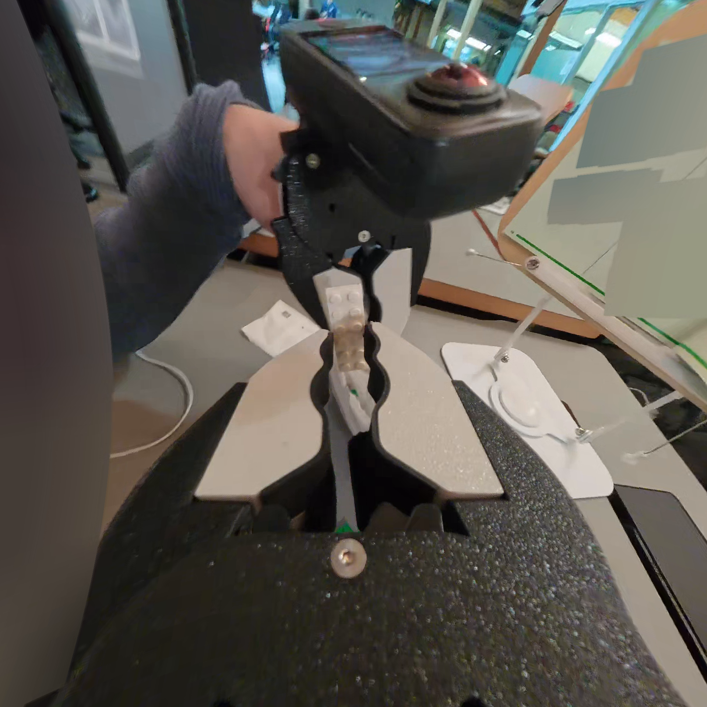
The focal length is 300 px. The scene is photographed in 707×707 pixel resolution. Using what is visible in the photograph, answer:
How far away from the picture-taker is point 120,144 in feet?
0.919

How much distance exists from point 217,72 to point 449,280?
0.653 meters

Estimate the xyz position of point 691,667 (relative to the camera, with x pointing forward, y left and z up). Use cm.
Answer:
(24.8, -28.3, -26.2)

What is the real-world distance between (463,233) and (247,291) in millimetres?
496

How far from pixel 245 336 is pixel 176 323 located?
0.250ft

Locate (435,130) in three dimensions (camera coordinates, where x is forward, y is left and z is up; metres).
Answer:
(0.066, -0.018, 0.049)

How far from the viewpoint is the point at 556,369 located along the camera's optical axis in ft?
1.594

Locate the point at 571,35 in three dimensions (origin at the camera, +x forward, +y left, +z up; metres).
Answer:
(4.787, -3.521, 5.137)

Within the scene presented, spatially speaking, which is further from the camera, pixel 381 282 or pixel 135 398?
pixel 135 398

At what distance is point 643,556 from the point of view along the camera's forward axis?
309mm

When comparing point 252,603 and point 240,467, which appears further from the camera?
point 240,467

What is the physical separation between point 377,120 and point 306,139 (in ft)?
0.222

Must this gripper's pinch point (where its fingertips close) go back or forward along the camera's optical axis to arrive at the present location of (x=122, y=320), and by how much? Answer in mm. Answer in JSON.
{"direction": "forward", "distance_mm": 90}

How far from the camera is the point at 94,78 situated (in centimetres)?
24.7

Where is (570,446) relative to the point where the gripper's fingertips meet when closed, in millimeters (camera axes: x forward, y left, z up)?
(230, -275, -127)

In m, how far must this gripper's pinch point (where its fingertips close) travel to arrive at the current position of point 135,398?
0.244

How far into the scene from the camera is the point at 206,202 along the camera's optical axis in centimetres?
18.4

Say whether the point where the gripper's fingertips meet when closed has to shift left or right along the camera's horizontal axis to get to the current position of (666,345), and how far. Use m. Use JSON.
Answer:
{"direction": "right", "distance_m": 0.266}

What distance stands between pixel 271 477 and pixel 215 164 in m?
0.182

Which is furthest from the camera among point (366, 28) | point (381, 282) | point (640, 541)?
point (640, 541)

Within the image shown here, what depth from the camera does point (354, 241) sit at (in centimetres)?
15.7

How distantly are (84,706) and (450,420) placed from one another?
0.078 m

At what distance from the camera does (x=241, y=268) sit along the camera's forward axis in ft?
1.441

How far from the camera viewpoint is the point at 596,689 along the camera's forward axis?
38 millimetres

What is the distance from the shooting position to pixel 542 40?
422.3cm

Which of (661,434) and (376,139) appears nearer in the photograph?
(376,139)

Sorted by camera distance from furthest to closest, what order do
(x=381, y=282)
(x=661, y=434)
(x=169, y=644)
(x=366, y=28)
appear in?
(x=661, y=434) → (x=381, y=282) → (x=366, y=28) → (x=169, y=644)
